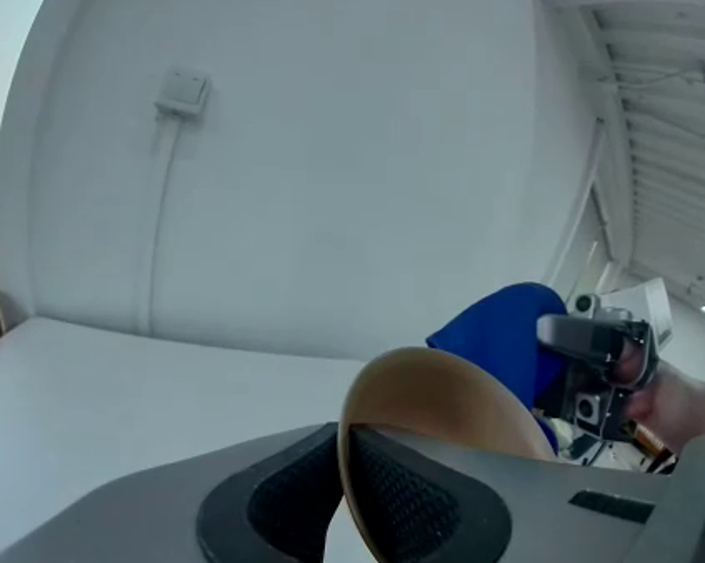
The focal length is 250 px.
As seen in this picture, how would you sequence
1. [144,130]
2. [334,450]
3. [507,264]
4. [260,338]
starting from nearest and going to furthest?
[334,450]
[144,130]
[260,338]
[507,264]

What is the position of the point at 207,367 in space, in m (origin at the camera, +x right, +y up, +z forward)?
(-0.304, -0.177, 0.461)

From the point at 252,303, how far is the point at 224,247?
154mm

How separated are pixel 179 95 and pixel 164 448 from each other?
59.3 centimetres

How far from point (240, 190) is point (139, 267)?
0.272 meters

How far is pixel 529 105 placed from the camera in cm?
78.8

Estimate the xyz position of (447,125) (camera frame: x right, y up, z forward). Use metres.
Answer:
(0.277, 0.455, 0.658)

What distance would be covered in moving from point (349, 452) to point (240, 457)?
4.6 cm

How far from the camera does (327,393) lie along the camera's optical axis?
536 mm

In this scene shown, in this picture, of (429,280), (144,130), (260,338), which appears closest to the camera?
(144,130)

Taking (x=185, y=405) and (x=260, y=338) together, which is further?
(x=260, y=338)

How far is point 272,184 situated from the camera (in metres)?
0.513

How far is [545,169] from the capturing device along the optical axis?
3.248 ft

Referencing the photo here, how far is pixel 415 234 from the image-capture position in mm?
747

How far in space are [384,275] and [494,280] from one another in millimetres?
642

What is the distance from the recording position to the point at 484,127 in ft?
2.371

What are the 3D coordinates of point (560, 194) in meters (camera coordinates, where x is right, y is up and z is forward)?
(1.156, 0.503, 1.161)

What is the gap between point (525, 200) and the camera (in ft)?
3.239

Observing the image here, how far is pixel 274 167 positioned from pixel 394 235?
37.0cm

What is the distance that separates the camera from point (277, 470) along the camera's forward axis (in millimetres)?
63

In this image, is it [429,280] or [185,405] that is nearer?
[185,405]

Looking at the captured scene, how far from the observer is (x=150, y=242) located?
43.0 centimetres

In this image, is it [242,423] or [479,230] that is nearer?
[242,423]
